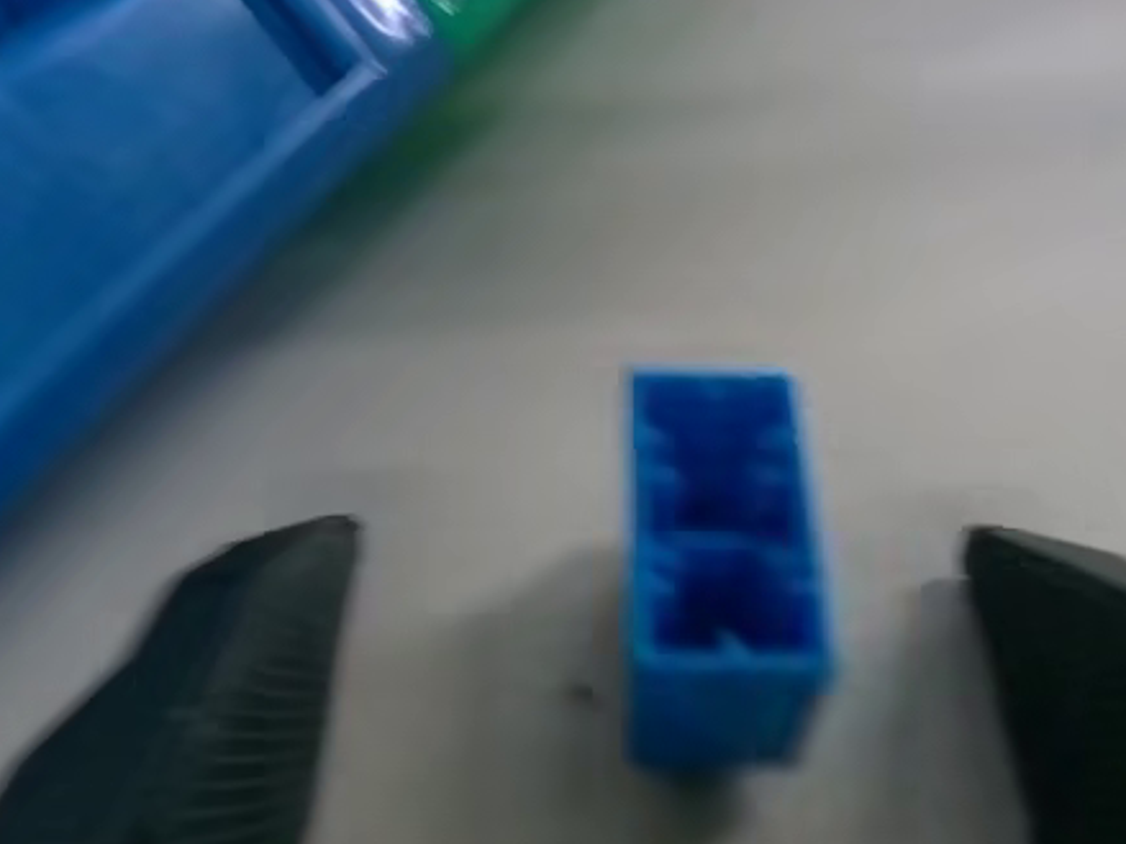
the blue block at (727, 581) measured length (millimeters) = 37
